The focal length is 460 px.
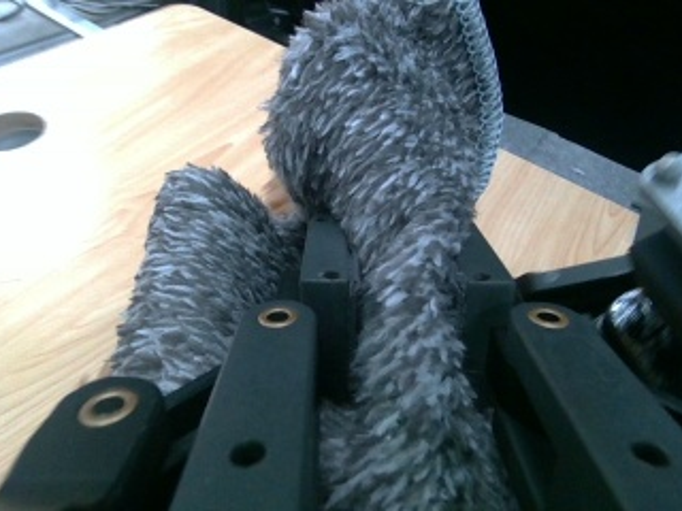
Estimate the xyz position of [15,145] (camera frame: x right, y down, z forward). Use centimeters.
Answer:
(-24.3, -8.2, 35.3)

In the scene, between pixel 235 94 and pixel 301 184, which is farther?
pixel 235 94

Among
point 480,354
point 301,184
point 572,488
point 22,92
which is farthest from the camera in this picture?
point 22,92

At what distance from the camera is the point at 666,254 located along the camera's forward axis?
109 mm

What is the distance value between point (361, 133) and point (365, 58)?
17 millimetres

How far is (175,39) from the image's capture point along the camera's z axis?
0.473m

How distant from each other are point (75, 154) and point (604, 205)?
0.413m

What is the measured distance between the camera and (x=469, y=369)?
0.276 feet

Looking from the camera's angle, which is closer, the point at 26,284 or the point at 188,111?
the point at 26,284

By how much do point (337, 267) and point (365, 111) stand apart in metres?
0.036

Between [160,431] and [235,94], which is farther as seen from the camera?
[235,94]

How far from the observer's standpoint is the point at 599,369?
0.205ft

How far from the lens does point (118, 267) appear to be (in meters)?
0.291

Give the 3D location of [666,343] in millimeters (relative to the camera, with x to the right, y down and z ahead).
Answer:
(94, 26, 129)

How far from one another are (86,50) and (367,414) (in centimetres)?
49.6

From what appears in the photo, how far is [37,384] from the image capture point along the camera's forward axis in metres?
0.242

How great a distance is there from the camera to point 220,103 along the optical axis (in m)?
0.410

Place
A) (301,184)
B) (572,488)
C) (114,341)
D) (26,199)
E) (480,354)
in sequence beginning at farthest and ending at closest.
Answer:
1. (26,199)
2. (114,341)
3. (301,184)
4. (480,354)
5. (572,488)

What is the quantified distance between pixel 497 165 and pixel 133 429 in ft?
1.240

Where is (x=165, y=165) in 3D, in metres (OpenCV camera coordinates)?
(-0.133, -0.068, 0.354)

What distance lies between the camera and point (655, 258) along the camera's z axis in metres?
0.110

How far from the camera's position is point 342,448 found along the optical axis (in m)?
0.074

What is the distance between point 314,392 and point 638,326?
0.119 meters
